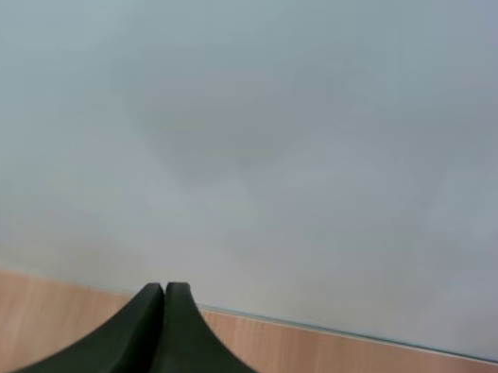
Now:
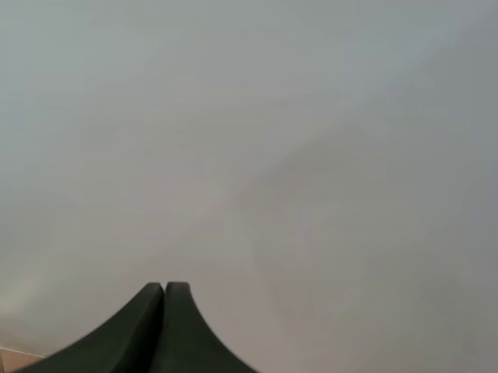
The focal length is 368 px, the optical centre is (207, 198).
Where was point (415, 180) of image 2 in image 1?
[428, 31]
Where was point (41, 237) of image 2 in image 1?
out of view
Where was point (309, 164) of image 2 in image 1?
[269, 2]
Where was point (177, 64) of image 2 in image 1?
out of view
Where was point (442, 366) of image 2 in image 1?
[405, 283]
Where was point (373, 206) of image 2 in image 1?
[358, 76]
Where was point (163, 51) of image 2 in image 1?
out of view
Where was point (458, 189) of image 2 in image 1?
[491, 46]
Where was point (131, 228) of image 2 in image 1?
[22, 112]
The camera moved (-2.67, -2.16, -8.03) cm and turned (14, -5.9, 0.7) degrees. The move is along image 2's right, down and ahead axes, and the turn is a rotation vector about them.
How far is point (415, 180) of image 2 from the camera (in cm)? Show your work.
Match in image 1: (428, 31)
Lens distortion: small
Corrected for the turn = (428, 31) rotated by (-14, 5.9, -0.7) degrees = (461, 120)
Shift in y = 120 − 180 = -60 px
Pixels from centre = 120 − 198 = -78 px
Depth = (focal length × move down − pixels from centre × move ahead) / shift = (368 × (-2.16) − (-78) × (-8.03)) / (-60) = (-794.88 − 626.34) / (-60) = -1421.22 / (-60) = 23.7 cm
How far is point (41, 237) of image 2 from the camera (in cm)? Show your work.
Match in image 1: out of view, so can't triangulate
Estimated depth ≈ 39.0 cm
